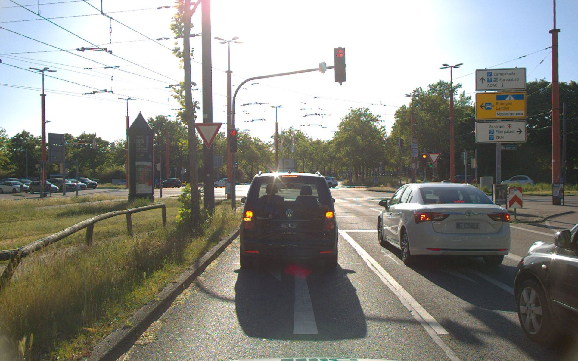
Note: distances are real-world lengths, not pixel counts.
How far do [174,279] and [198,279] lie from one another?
709mm

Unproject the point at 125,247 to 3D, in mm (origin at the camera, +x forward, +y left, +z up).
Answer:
(7881, 2723, -1084)

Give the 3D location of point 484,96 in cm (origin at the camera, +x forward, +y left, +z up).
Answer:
(2242, -881, 357)

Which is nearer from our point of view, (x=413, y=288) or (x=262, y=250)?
(x=413, y=288)

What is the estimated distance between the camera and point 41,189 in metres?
50.4

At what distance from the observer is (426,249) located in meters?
8.30

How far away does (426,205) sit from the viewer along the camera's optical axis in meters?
8.49

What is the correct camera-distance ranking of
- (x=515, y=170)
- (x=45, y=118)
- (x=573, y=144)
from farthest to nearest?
1. (x=515, y=170)
2. (x=573, y=144)
3. (x=45, y=118)

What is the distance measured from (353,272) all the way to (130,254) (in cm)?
357

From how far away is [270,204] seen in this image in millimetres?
9707

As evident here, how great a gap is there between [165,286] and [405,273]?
3.90 metres

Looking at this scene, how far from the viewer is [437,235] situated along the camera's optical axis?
26.6ft

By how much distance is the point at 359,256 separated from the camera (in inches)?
387

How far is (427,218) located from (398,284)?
5.31 ft

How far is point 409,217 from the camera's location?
8.84 metres

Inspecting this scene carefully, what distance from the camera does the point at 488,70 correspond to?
73.4 feet

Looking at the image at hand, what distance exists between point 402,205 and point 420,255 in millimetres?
1333

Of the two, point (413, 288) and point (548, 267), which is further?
point (413, 288)

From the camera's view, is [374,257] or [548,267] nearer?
[548,267]

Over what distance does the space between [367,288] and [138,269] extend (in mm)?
3321

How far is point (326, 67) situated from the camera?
1704 centimetres

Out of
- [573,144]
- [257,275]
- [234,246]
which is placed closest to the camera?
[257,275]

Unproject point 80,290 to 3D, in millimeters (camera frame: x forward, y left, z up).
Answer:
(5463, 2399, -1206)
